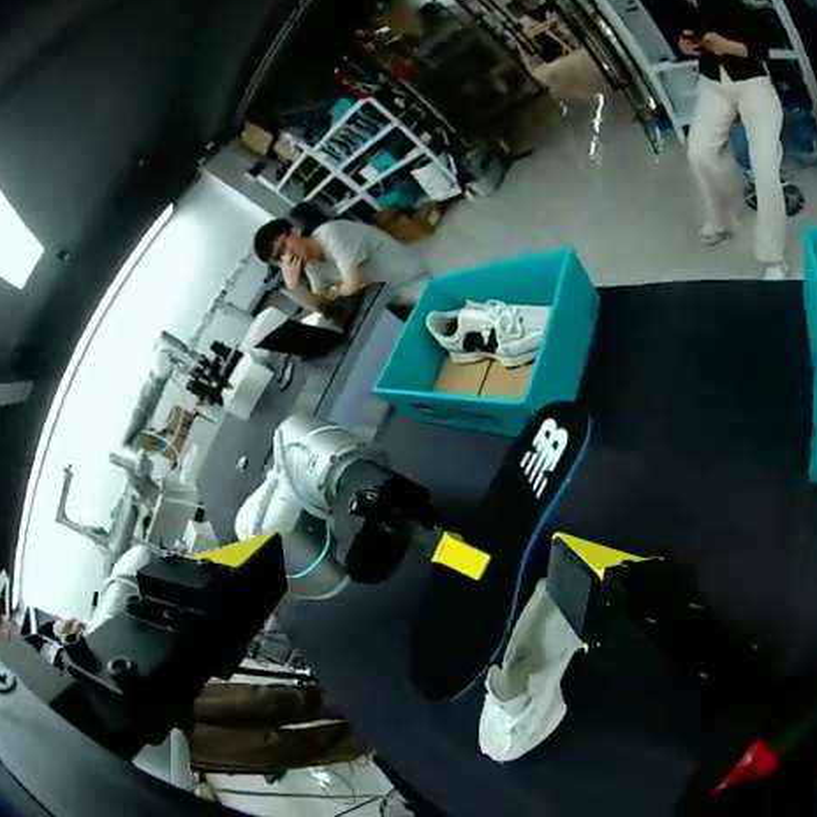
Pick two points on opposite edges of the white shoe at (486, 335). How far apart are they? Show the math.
Physical span ~ 11.2 cm
Endpoints: (485, 358), (489, 302)
Span in pixels = sqrt((489 - 485)**2 + (358 - 302)**2) = 56 px
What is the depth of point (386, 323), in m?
1.439
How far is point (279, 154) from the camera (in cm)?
360.4
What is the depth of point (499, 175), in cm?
289.0
